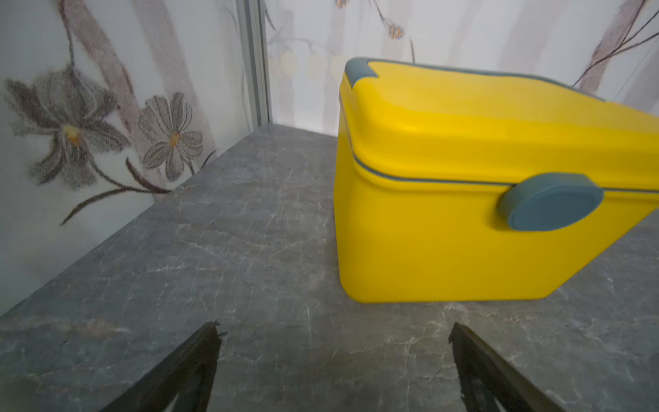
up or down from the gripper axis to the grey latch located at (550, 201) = up
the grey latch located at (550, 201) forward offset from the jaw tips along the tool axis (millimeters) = 41
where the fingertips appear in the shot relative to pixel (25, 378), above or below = above
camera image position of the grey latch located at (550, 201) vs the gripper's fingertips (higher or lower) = higher
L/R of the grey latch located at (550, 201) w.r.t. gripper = right
